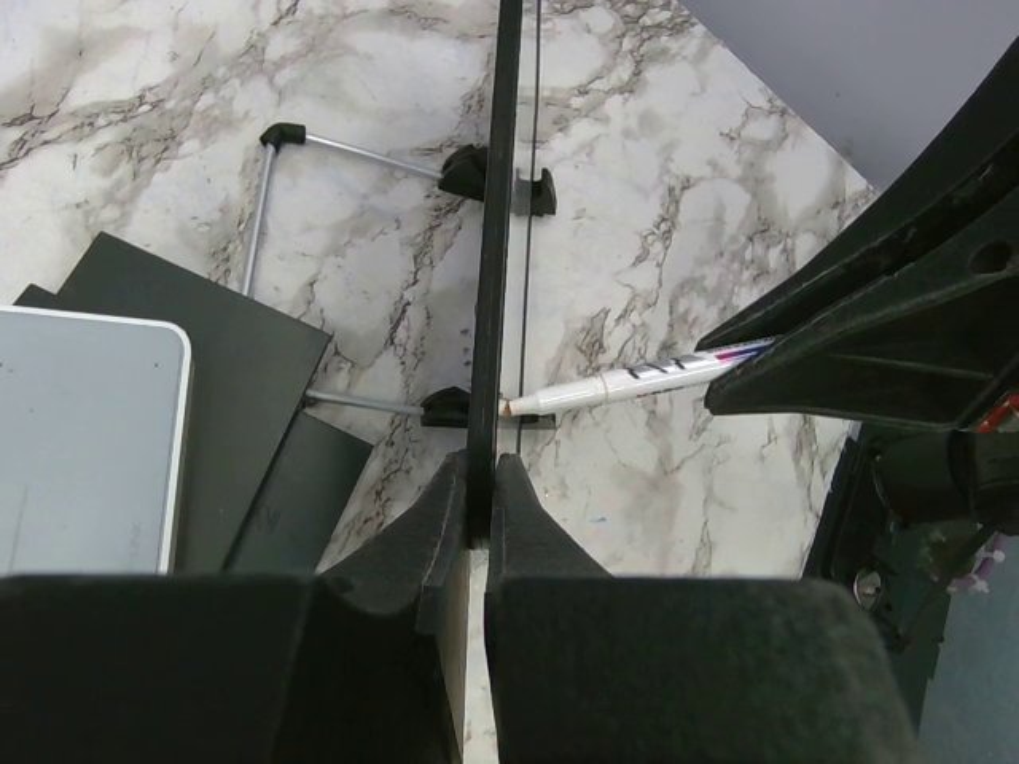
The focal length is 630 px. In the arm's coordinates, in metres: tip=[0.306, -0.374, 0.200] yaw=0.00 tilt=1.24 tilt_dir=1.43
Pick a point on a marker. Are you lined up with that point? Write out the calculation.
Marker: at (691, 370)
Going straight down, the gripper lands at: (361, 542)
Error right in the picture ~ 0.067 m
Error up in the picture ~ 0.038 m
Picture right, in the arm's axes = (cos(yaw), sin(yaw)) = (cos(0.00), sin(0.00)) = (1.000, 0.000)
Picture up, in the arm's axes = (-sin(yaw), cos(yaw)) = (0.000, 1.000)
Move = error right * picture right + error up * picture up = 0.067 * (1.000, 0.000) + 0.038 * (0.000, 1.000) = (0.067, 0.038) m
New position = tip + move = (0.306, -0.374) + (0.067, 0.038) = (0.373, -0.336) m
Length of the move = sqrt(0.067**2 + 0.038**2) = 0.077 m
Lined up (within 0.02 m)? 0.077 >= 0.02, so no
